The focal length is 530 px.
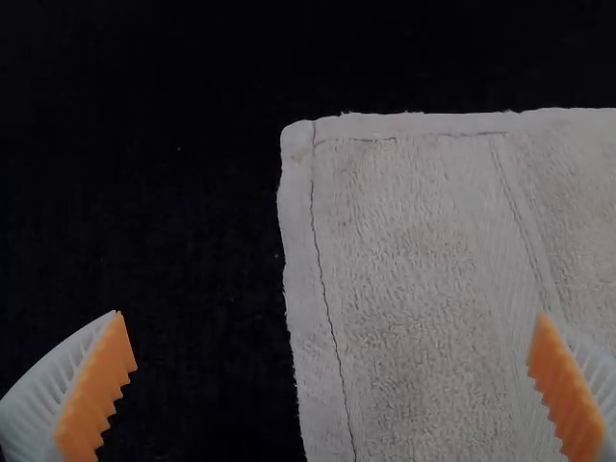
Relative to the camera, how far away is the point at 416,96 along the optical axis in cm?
19.9

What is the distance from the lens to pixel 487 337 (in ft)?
0.511

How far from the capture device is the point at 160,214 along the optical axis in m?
0.177

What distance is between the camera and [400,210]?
6.88 inches

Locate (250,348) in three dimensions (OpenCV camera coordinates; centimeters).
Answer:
(-2.6, 3.3, 15.8)

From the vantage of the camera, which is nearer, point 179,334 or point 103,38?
point 179,334

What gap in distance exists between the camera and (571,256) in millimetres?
167

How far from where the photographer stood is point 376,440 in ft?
0.469

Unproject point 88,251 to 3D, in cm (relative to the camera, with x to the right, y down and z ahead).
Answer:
(-8.8, 0.4, 17.1)

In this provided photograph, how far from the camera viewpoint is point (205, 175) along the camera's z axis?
7.22 inches

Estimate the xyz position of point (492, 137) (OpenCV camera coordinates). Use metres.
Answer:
(0.059, -0.039, 0.189)

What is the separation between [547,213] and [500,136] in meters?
0.036

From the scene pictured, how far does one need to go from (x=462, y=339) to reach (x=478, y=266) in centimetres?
2.5

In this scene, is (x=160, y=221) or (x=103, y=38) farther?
(x=103, y=38)

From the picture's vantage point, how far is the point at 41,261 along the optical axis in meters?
0.169

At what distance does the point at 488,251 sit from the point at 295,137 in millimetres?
80

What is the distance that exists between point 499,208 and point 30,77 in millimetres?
227

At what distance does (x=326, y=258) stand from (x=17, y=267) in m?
0.119

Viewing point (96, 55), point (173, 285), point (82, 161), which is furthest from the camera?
point (96, 55)

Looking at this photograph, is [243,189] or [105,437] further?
[243,189]

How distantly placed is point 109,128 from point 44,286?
0.232 ft

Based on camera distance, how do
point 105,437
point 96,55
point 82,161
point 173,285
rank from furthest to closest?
point 96,55
point 82,161
point 173,285
point 105,437

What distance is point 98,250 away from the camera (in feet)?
0.561
